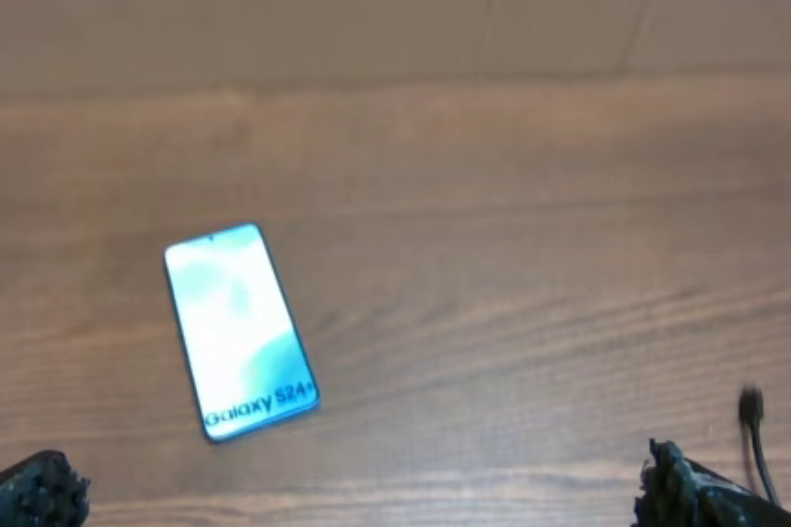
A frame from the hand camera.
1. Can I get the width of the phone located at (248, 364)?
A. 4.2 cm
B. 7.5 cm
B
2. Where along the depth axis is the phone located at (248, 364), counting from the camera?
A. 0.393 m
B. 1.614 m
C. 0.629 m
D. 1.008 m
A
